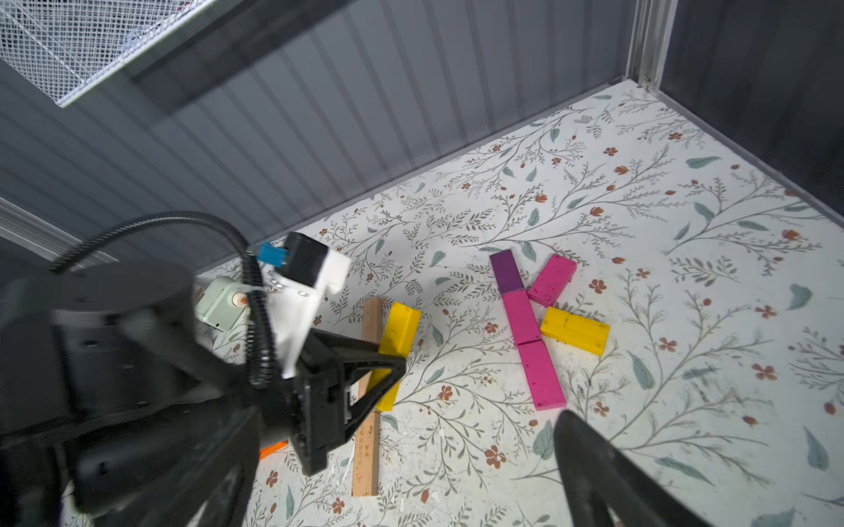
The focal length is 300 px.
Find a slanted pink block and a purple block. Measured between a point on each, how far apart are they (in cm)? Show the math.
Slanted pink block: pixel (555, 277), depth ≈ 35.6 cm
Purple block: pixel (505, 269), depth ≈ 38.9 cm
Gap in the image plane ≈ 5.0 cm
Depth gap = 38.9 - 35.6 = 3.3 cm
Distance = √(gap in the image plane² + depth gap²) = √(5.0² + 3.3²) = 6.0 cm
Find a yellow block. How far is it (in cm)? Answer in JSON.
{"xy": [567, 328], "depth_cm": 32.0}
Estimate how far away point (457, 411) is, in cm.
33.2
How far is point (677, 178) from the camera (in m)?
0.376
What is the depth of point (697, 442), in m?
0.246
